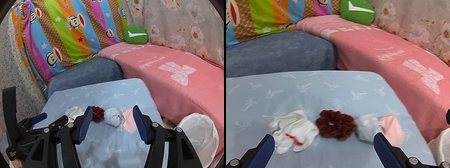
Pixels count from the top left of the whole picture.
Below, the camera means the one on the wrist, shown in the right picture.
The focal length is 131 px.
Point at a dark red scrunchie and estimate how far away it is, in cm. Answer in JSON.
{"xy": [335, 123], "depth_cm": 27.5}
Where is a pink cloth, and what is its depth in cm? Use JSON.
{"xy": [393, 129], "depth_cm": 28.7}
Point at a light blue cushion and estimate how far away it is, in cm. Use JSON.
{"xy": [300, 95], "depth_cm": 36.8}
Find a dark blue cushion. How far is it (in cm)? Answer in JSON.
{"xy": [270, 58], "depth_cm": 54.8}
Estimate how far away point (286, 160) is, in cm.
23.0
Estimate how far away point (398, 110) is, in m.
0.359
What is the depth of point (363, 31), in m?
0.795
